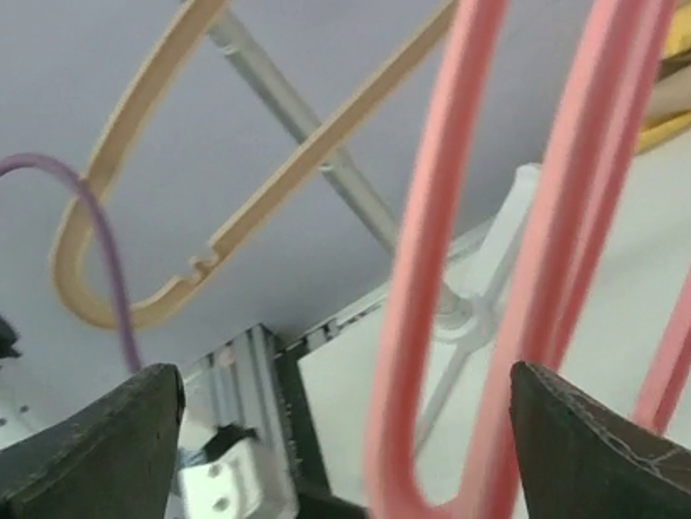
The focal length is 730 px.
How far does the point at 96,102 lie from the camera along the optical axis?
2.132 feet

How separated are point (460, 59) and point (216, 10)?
20.3cm

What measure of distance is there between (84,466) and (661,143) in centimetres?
72.5

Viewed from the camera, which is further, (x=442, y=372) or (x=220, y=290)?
(x=220, y=290)

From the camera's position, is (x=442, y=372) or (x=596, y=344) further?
(x=442, y=372)

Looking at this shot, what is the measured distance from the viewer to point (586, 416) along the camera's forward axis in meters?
0.108

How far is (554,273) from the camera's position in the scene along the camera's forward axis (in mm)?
178

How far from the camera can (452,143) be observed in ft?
0.628

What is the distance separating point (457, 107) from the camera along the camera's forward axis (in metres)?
0.192

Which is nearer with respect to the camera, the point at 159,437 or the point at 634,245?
the point at 159,437

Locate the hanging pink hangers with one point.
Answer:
[557, 225]

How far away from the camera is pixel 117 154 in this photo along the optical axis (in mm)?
355

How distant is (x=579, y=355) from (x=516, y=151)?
0.258 m

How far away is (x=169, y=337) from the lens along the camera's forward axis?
2.817 feet

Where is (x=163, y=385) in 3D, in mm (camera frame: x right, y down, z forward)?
(-34, 24, 134)

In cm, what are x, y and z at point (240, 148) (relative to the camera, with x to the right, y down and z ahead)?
(-10.3, -10.8, 71.3)

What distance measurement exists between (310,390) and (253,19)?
0.379 m

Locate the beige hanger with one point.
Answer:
(214, 143)

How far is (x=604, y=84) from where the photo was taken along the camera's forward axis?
6.91 inches
